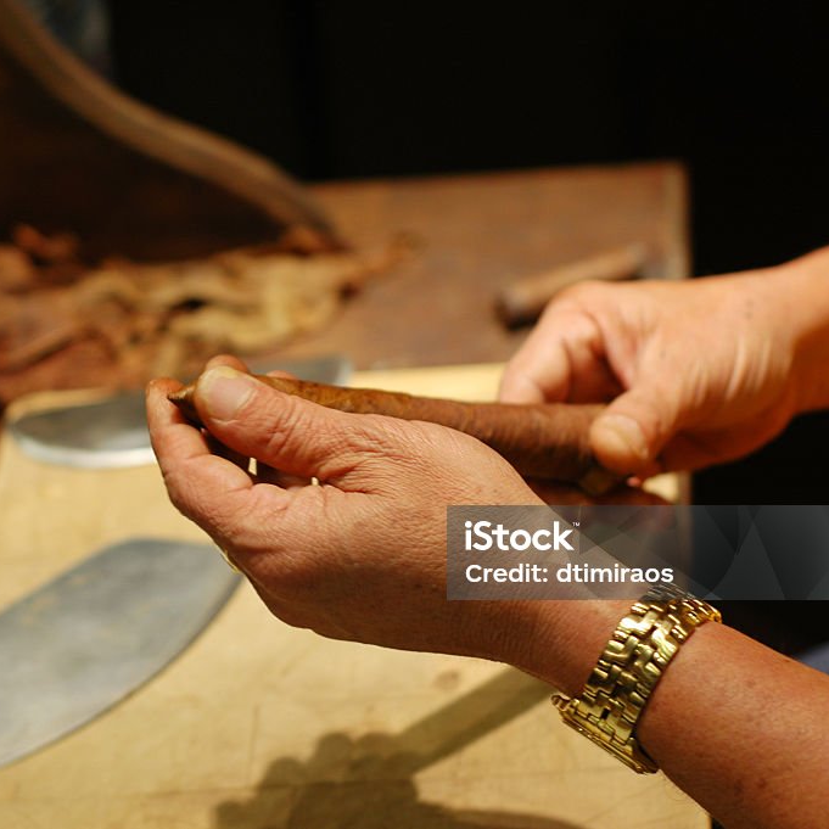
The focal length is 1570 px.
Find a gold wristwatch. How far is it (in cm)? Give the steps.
Pixel: (634, 672)
Endpoints: (594, 741), (679, 589)
Span in pixels = √((679 − 594)² + (741 − 589)²) = 174 px
True span ≈ 5.5 cm
Distance = focal length × true span ÷ span in pixels = 1570 × 5.5 ÷ 174 = 49.6 cm
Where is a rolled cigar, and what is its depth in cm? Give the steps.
Pixel: (487, 423)
Endpoints: (173, 393), (619, 479)
Span in pixels = √((619 − 173)² + (479 − 393)²) = 454 px
True span ≈ 17.0 cm
Distance = focal length × true span ÷ span in pixels = 1570 × 17.0 ÷ 454 = 58.8 cm
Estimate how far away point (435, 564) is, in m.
0.50
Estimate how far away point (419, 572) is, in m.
0.50
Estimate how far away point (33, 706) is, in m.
0.62
